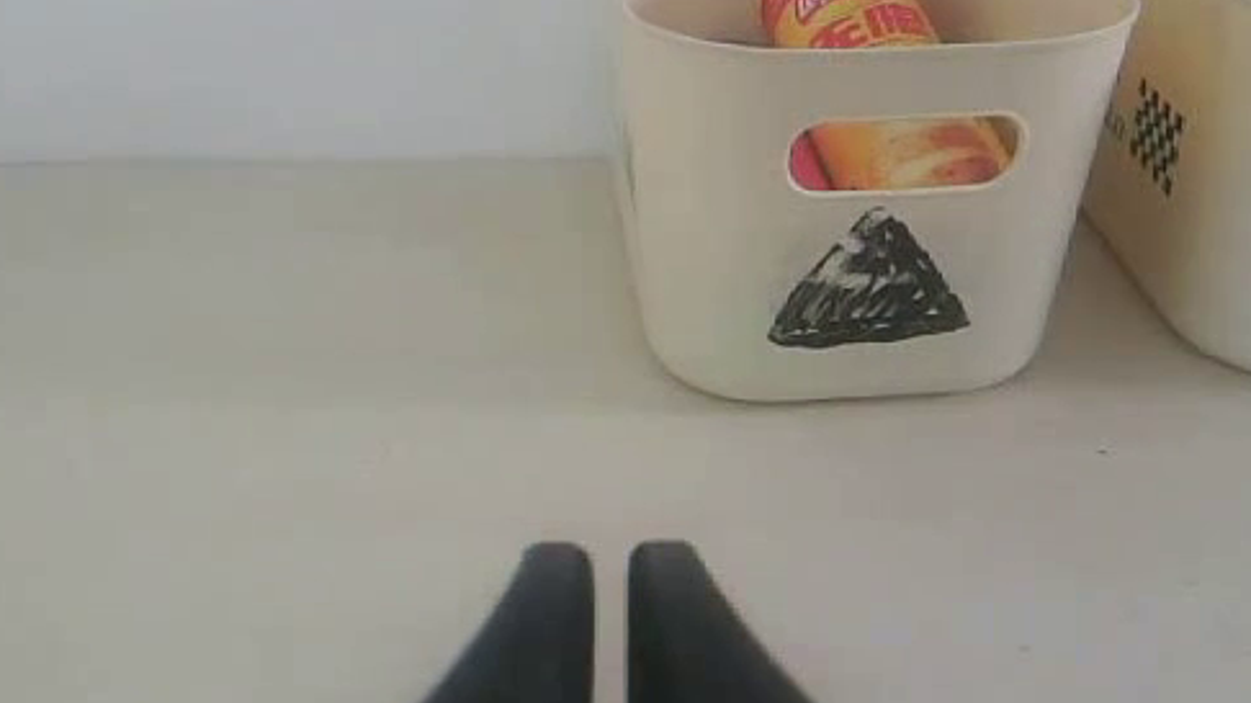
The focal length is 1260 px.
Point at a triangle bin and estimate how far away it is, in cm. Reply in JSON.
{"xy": [701, 271], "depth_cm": 46.1}
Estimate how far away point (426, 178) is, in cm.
67.0
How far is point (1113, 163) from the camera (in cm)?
59.6
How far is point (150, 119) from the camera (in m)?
0.693
